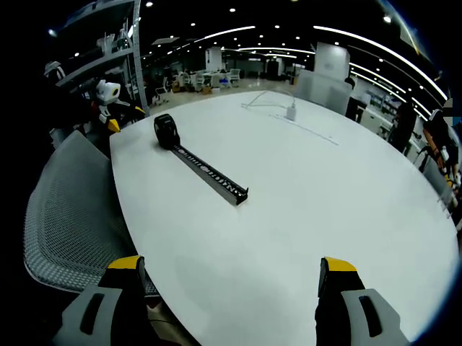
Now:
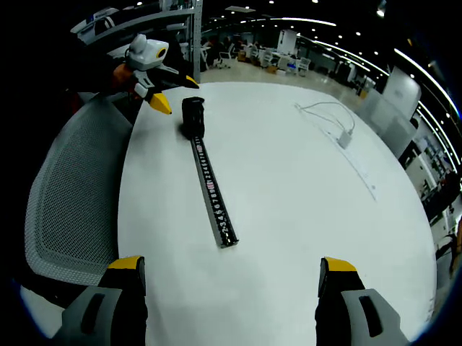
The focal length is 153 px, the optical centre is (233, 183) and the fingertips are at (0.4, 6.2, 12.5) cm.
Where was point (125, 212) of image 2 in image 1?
[131, 216]
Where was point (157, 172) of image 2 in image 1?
[151, 178]
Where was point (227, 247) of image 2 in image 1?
[242, 202]
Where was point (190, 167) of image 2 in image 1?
[180, 166]
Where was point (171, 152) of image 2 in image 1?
[156, 162]
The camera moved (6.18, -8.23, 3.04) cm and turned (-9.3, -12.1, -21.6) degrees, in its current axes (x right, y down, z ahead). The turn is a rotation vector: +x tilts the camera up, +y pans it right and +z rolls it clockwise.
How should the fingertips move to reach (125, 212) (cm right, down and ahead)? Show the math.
In image 1: (131, 216)
Lens distortion: too large to triangulate
Depth by eye ~ 20.7 cm
Right of the camera ~ -18.2 cm
Down from the camera ~ 4.9 cm
From the fingertips = (right, down, depth) - fingertips = (-18.2, 4.9, 20.7) - (0.4, 6.2, 12.5) = (-18.6, -1.3, 8.2) cm
If I closed now, would that point be between the fingertips? no
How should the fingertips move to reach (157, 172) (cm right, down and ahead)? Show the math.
In image 1: (151, 178)
Lens distortion: small
With the camera's turn undone = (151, 178) rotated by (9.3, 12.1, 21.6) degrees = (198, 132)
Shift in x = 198 - 157 = 41 px
Pixels from centre = 198 - 233 = -35 px
Depth = (focal length * move right - pixels from centre * move ahead) / shift = (153 * 6.18 - (-35) * 3.04) / 41 = (945.54 - (-106.4)) / 41 = 1051.94 / 41 = 25.7 cm
Right of the camera ~ -14.1 cm
Down from the camera ~ -2.0 cm
From the fingertips = (right, down, depth) - fingertips = (-14.1, -2.0, 25.7) - (0.4, 6.2, 12.5) = (-14.5, -8.2, 13.2) cm
If I closed now, would that point be between the fingertips? no
